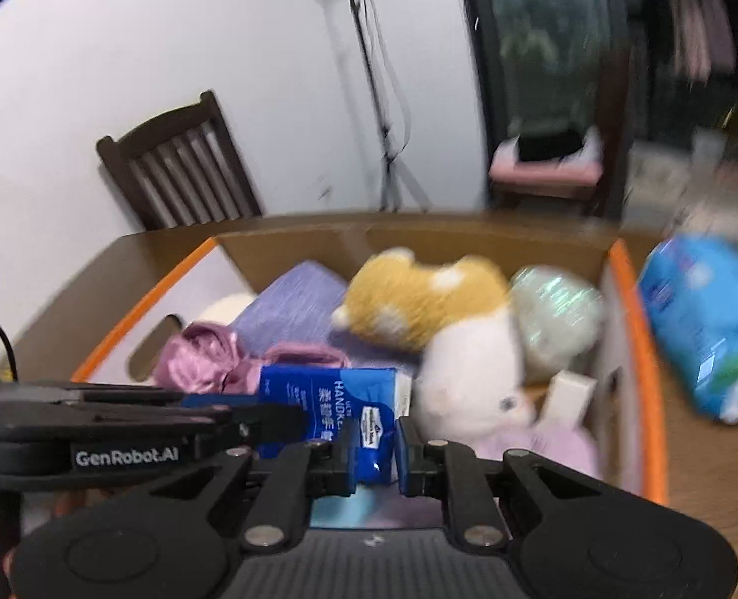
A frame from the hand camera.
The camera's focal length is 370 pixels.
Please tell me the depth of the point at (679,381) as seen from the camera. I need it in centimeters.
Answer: Around 18 cm.
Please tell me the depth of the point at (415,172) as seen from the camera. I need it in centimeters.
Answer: Around 166 cm.
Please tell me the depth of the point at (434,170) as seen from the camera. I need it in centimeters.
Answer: Around 163 cm.
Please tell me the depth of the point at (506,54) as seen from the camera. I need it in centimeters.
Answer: Around 129 cm.
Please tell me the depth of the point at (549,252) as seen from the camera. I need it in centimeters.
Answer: Around 21 cm.
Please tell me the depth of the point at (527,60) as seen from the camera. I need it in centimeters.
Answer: Around 128 cm.
